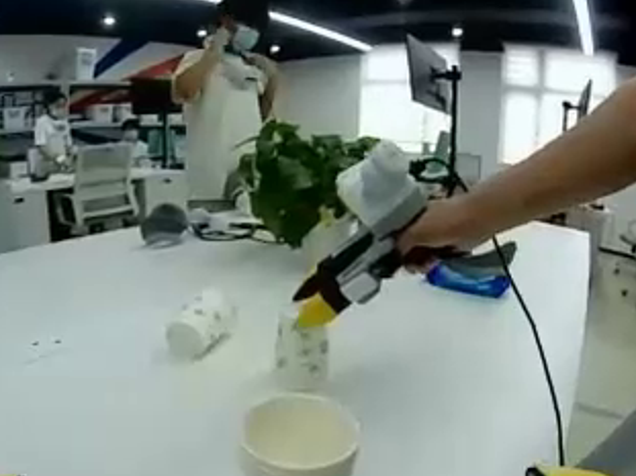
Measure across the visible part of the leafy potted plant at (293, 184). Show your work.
True span: about 22.5 cm
Edge pixels: (273, 234), (314, 136)
Span in the image = sqrt((314 - 273)^2 + (234 - 136)^2) = 106 px
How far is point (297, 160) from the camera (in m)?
0.82
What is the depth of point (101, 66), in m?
5.21
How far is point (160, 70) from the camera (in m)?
5.68
